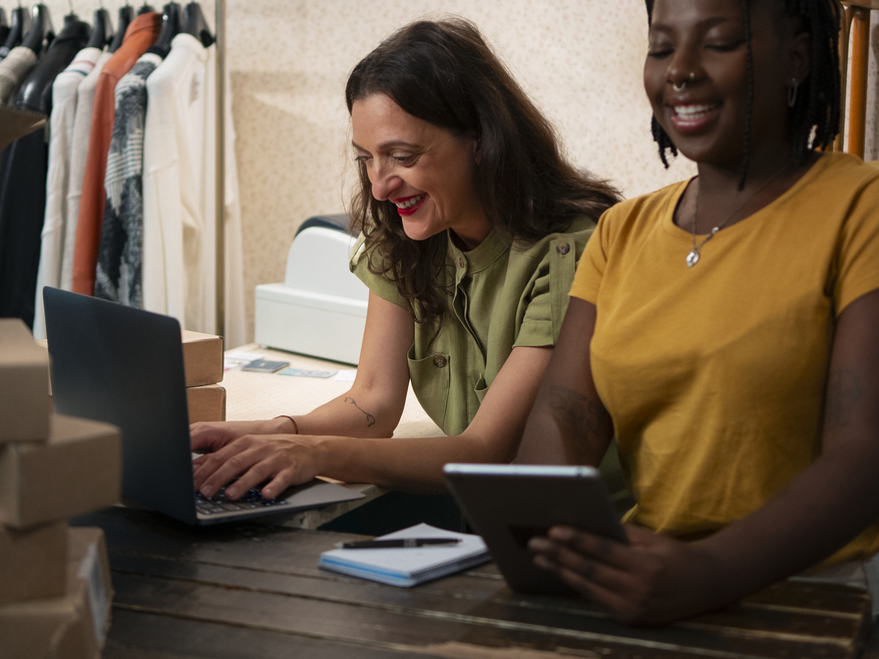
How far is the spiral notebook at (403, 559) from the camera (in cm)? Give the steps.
Endpoints: (319, 563), (489, 556)
True size ≈ 14.7 cm
Size in the image = √((489 - 319)² + (563 - 556)²) = 170 px
Focal length ≈ 1030 px
Depth = focal length · true size / size in the image = 1030 · 14.7 / 170 = 89.1 cm
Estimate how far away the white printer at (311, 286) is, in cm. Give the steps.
Endpoints: (318, 225), (318, 357)
True size ≈ 28.8 cm
Size in the image = 357 - 225 = 132 px
Depth = focal length · true size / size in the image = 1030 · 28.8 / 132 = 224.7 cm
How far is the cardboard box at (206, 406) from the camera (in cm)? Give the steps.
Endpoints: (187, 404), (226, 404)
True size ≈ 5.3 cm
Size in the image = 226 - 187 = 39 px
Depth = focal length · true size / size in the image = 1030 · 5.3 / 39 = 140.0 cm
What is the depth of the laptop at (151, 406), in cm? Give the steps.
Endpoints: (46, 288), (282, 513)
True size ≈ 32.5 cm
Size in the image = √((282 - 46)² + (513 - 288)²) = 326 px
Depth = focal length · true size / size in the image = 1030 · 32.5 / 326 = 102.7 cm
